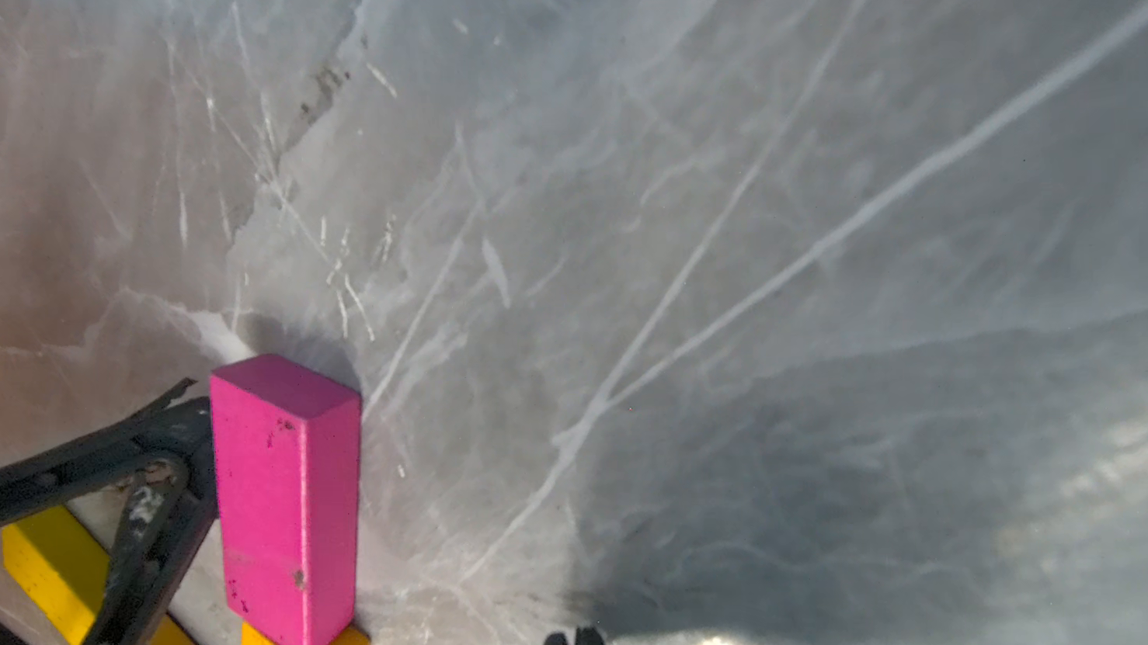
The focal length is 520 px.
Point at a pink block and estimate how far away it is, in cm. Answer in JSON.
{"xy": [283, 415], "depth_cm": 10.3}
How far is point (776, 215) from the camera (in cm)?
7.1
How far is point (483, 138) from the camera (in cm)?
8.6
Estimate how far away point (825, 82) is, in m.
0.065
